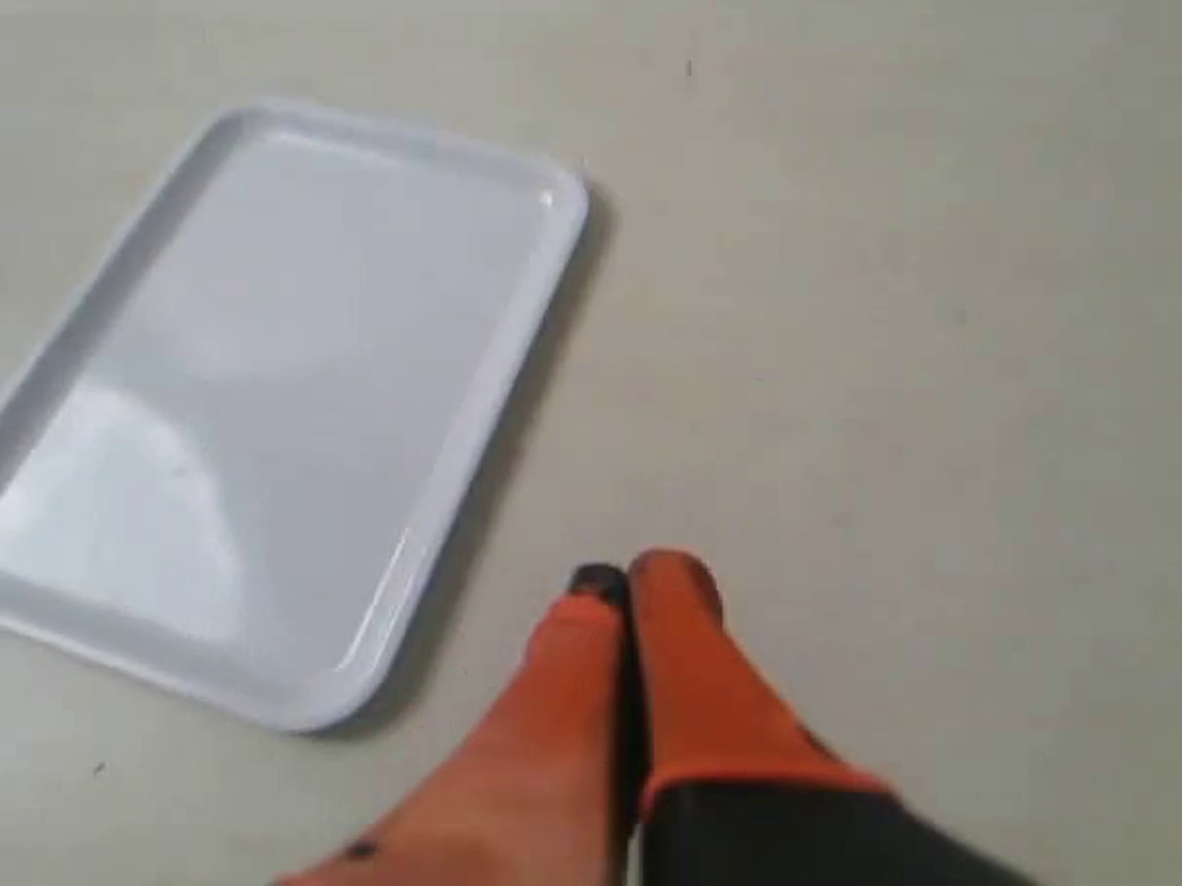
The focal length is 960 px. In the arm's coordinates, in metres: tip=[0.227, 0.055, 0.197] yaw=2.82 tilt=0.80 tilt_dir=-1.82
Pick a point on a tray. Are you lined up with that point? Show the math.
Tray: pixel (244, 433)
Going straight down, the gripper lands at: (655, 765)
Gap right in the picture ≈ -0.166 m
Gap up in the picture ≈ 0.124 m
Picture right, in the arm's axes = (cos(yaw), sin(yaw)) = (cos(2.82), sin(2.82)) = (-0.949, 0.316)
Picture up, in the arm's axes = (-sin(yaw), cos(yaw)) = (-0.316, -0.949)
Move = gap right × picture right + gap up × picture up = -0.166 × (-0.949, 0.316) + 0.124 × (-0.316, -0.949) = (0.118, -0.170) m
Target = tip + move = (0.227, 0.055) + (0.118, -0.170) = (0.345, -0.115) m
Distance to move = √(0.118² + (-0.170)²) = 0.207 m
Lined up (within 0.02 m)? 0.207 ≥ 0.02, so no
